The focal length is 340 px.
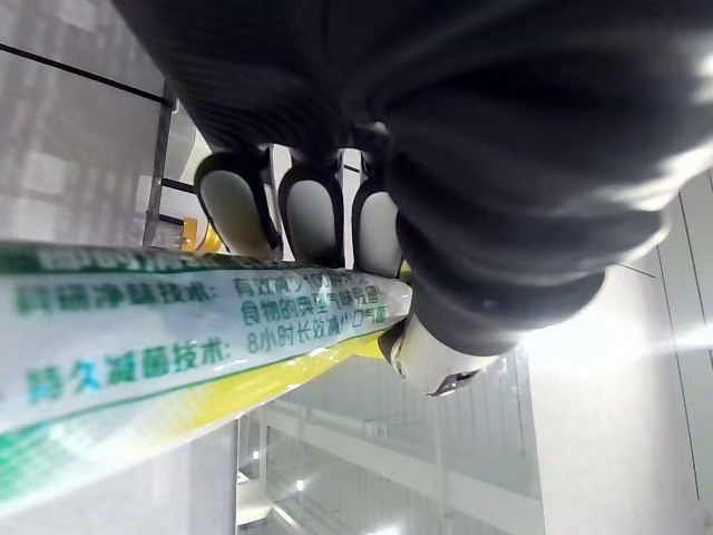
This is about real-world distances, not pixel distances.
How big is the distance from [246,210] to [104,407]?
0.060m

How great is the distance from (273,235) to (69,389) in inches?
2.61

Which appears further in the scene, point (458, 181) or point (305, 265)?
point (305, 265)

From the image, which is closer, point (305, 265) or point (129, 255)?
point (129, 255)

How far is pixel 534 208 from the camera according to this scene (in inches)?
2.48

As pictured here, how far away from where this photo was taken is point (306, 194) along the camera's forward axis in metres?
0.095

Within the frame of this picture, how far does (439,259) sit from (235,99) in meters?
0.059

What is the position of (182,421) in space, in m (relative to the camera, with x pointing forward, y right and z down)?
(0.061, -0.033, 0.025)

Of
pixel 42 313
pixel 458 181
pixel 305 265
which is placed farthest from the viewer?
pixel 305 265

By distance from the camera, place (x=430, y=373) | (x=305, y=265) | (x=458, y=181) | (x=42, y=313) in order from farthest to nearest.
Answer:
(x=430, y=373)
(x=305, y=265)
(x=458, y=181)
(x=42, y=313)

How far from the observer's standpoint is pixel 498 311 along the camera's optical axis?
0.079m

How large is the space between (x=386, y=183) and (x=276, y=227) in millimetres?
41

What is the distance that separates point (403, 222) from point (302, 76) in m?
0.040

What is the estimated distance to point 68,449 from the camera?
48 mm

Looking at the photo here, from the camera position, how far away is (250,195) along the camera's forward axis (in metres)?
0.094

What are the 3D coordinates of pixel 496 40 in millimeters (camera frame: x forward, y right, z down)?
(51, 19, -36)

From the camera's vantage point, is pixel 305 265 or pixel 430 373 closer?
pixel 305 265

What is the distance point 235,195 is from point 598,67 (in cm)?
8.3

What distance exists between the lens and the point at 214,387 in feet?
0.207

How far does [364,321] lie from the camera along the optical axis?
0.327 feet

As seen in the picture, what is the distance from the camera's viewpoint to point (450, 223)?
0.070 m

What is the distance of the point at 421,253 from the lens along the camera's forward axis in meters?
0.082

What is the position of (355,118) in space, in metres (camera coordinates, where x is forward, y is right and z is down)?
(0.076, -0.003, -0.037)
